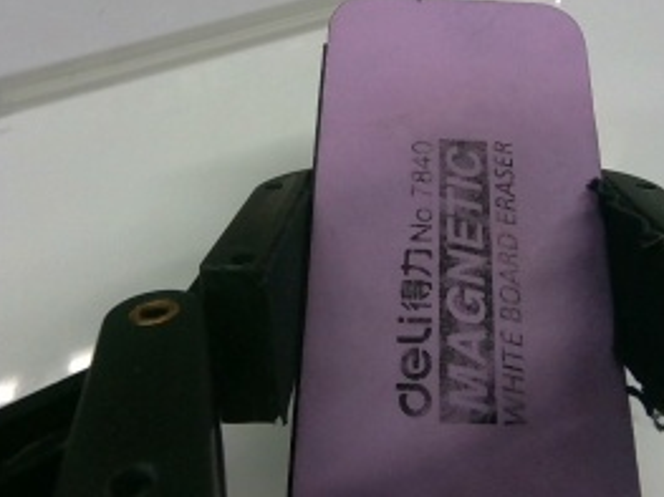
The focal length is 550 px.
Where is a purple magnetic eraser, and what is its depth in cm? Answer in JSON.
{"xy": [463, 402], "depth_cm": 7.5}
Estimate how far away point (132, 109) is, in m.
0.198
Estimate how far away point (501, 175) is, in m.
0.088
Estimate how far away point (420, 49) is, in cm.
9.7
